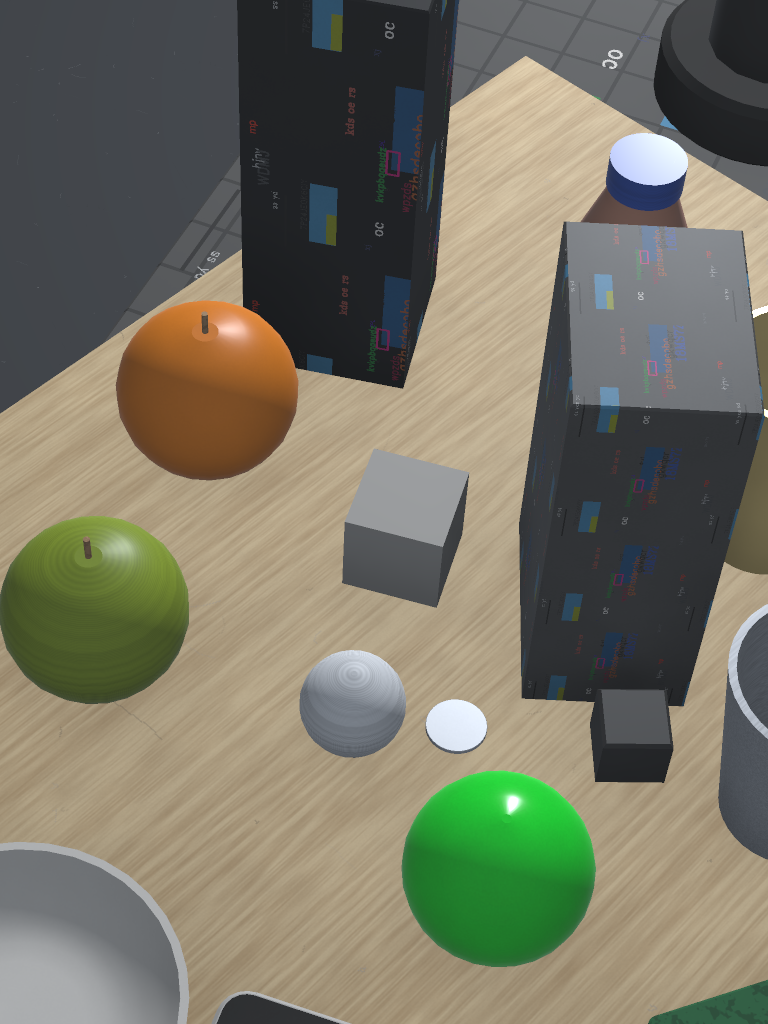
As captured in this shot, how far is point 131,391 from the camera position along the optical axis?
804mm

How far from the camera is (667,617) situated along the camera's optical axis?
734mm

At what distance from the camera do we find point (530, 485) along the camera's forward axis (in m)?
0.786

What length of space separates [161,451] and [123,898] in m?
0.193

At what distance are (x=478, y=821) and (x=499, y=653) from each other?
13.3 cm

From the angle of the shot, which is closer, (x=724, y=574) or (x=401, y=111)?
(x=401, y=111)

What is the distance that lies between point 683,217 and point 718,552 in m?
0.156

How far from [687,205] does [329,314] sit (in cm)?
21.0

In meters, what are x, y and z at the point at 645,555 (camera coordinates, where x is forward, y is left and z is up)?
(0.706, -0.092, -0.015)

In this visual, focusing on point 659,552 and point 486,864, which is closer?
point 486,864

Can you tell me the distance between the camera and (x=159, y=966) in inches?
26.91

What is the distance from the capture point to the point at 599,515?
0.690m

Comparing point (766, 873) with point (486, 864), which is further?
point (766, 873)

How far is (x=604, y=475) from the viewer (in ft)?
2.209

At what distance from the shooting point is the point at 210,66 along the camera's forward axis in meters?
2.188

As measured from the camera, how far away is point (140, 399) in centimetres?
80.0

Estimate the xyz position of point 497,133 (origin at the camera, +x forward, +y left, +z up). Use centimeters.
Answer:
(98.8, -5.6, 18.6)
